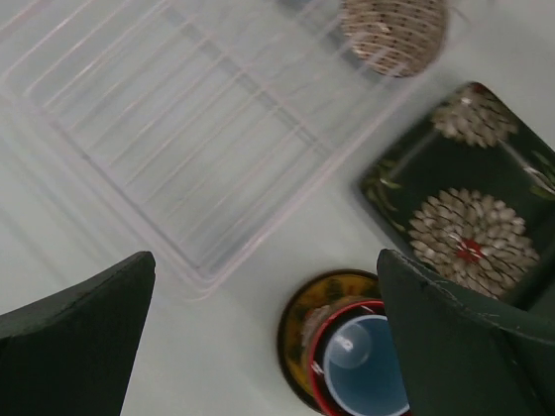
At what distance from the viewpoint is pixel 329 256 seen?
1.391 ft

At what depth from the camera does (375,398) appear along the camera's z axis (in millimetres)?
312

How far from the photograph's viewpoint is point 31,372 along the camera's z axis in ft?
0.239

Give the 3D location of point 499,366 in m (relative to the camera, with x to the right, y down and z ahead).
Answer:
(0.041, 0.029, 0.072)

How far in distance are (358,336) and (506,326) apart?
0.312m

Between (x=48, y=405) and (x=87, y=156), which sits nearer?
(x=48, y=405)

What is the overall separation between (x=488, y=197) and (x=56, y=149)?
0.488m

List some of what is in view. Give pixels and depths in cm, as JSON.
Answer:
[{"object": "brown-dotted bowl", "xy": [392, 20], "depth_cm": 41.2}, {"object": "mug", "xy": [320, 368], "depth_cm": 29.7}]

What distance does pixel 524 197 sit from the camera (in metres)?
0.431

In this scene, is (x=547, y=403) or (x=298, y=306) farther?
(x=298, y=306)

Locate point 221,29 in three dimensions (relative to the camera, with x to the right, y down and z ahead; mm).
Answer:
(-68, -216, 464)

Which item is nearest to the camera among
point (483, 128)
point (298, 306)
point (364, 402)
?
point (364, 402)

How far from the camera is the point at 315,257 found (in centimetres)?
42.3

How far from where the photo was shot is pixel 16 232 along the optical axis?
1.367ft

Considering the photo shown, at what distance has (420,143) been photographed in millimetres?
433

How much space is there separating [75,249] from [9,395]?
0.390m

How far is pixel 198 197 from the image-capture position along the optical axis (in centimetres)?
42.9

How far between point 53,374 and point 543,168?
19.43 inches
